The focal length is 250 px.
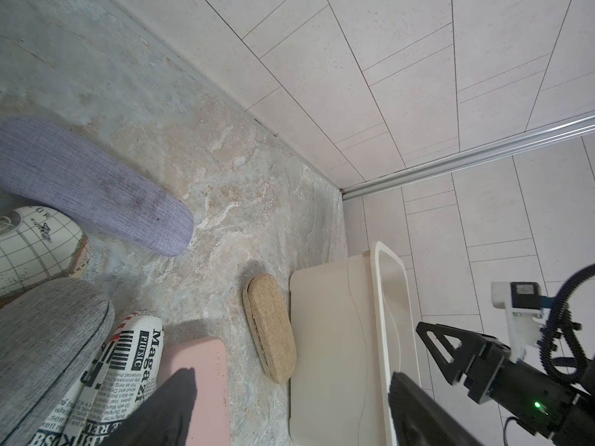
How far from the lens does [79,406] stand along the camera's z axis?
161 millimetres

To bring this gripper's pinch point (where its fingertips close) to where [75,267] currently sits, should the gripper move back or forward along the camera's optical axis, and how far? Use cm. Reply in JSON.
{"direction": "forward", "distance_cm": 9.6}

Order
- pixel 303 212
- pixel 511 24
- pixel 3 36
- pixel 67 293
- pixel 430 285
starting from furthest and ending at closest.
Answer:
pixel 430 285 > pixel 303 212 > pixel 511 24 > pixel 3 36 > pixel 67 293

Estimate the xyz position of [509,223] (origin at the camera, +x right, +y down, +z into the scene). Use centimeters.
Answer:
(50.9, 0.2, 60.2)

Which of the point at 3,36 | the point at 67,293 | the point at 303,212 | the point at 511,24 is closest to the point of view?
the point at 67,293

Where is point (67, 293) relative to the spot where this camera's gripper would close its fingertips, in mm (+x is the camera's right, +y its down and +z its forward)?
(-140, -14, 57)

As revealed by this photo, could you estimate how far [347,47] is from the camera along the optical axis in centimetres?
38.5

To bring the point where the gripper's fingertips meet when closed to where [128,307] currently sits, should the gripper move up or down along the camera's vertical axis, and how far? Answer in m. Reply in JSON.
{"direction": "down", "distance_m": 0.022}

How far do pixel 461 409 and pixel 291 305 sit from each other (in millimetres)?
510

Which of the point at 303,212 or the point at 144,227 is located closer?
the point at 144,227

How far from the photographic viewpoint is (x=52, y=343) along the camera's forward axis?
13.0 centimetres

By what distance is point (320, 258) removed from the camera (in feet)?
1.91

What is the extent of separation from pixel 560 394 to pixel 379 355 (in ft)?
0.62

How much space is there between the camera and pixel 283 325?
366 millimetres

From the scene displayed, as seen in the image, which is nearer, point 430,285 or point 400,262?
point 400,262

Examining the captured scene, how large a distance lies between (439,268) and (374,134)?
0.38m

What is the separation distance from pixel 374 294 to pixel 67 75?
0.41m

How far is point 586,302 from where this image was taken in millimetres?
507

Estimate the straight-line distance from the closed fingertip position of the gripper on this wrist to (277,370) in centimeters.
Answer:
29.6

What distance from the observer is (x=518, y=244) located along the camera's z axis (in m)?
0.59

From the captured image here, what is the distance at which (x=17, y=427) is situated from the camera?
11.3 centimetres

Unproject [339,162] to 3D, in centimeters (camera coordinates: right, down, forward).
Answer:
(11.2, -15.1, 68.0)

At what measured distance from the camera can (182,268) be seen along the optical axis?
29.0cm

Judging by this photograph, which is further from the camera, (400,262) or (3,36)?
(400,262)

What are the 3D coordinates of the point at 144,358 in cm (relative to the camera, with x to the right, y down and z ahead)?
(-12.2, 10.1, 19.2)

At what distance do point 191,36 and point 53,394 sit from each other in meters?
0.40

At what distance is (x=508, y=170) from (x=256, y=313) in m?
0.69
